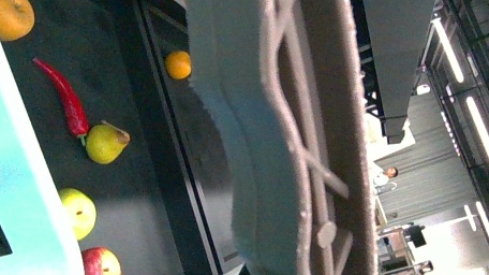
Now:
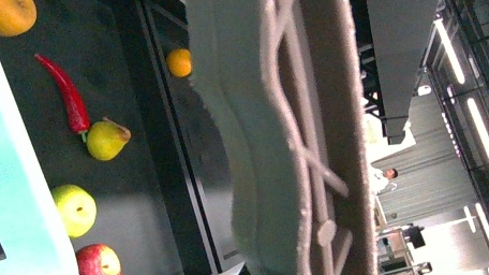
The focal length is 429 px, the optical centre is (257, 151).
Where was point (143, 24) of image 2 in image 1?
[141, 26]
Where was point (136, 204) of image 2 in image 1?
[136, 207]
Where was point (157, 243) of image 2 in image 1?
[157, 245]
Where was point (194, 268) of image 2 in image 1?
[195, 270]
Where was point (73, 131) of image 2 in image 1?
[72, 135]
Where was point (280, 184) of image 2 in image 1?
moved
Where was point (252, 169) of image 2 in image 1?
moved
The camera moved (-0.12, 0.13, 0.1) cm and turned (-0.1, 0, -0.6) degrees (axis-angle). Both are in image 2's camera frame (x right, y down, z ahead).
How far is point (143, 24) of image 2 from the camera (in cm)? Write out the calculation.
In image 1: (141, 26)
Lens distortion: small
Corrected for the turn = (141, 26) rotated by (0.1, 0, 0.6) degrees = (142, 24)
Shift in x = 142 − 143 = -1 px, too small to triangulate
Estimated depth ≈ 102.7 cm
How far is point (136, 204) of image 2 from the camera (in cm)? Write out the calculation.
In image 1: (136, 207)
Lens distortion: small
Corrected for the turn = (136, 207) rotated by (0.1, 0, 0.6) degrees = (135, 205)
Shift in x = 135 − 136 = -1 px, too small to triangulate
Estimated depth ≈ 86.0 cm
